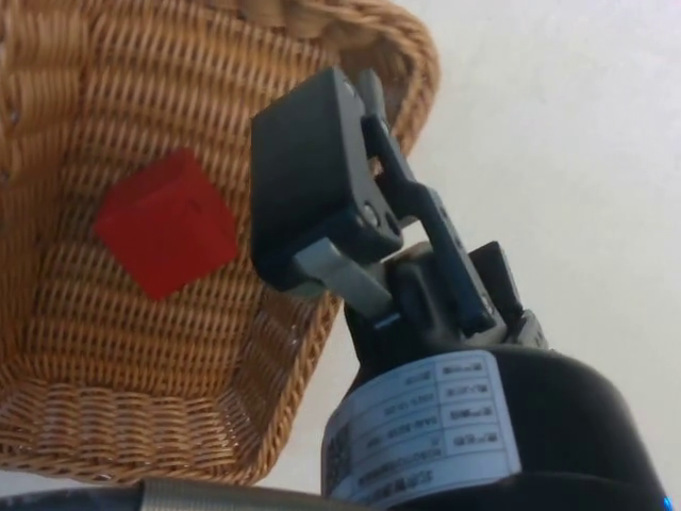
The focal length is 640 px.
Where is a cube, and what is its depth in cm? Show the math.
Location: (166, 224)
Edges: (115, 257), (220, 194)
Size in the image = sqrt((220 - 115)^2 + (257 - 194)^2) = 122 px
True size: about 6.6 cm
Depth = focal length * true size / size in the image = 640 * 6.6 / 122 = 34.6 cm
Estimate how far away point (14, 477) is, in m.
0.45
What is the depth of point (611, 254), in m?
0.46
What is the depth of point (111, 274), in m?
0.37
